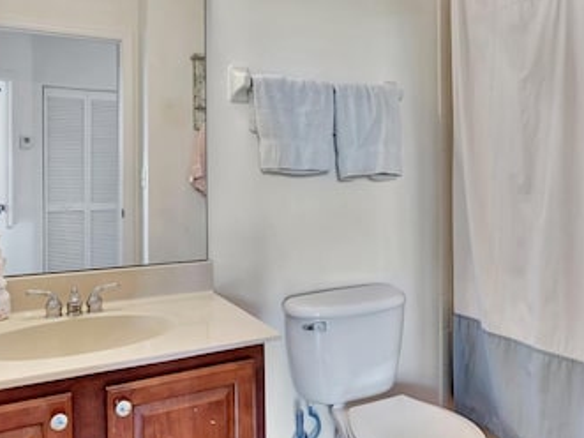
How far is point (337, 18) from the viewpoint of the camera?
77.7 inches

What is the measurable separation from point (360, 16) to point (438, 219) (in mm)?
873

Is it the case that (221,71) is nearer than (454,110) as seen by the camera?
Yes

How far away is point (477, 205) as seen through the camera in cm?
205

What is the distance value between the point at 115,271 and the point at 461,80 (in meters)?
1.44

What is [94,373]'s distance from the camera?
3.77ft

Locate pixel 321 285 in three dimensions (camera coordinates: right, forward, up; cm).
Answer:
(11, 201, -24)

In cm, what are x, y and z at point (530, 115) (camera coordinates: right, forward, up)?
(82, 182, 36)

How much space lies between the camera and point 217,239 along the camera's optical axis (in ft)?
6.00

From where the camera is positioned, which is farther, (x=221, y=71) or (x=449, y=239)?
(x=449, y=239)

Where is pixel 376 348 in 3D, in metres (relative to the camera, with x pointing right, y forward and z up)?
(0.30, 1.90, -0.44)

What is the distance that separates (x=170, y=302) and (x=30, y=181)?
532mm

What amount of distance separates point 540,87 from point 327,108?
0.73 m

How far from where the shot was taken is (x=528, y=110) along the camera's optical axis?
1.82m

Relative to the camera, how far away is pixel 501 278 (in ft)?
6.46

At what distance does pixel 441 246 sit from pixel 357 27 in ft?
3.12

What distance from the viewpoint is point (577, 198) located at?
170cm

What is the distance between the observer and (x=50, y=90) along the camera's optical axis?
160 cm

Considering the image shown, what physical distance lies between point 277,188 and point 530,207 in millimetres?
880

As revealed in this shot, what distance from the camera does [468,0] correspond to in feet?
6.64

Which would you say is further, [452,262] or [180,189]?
[452,262]
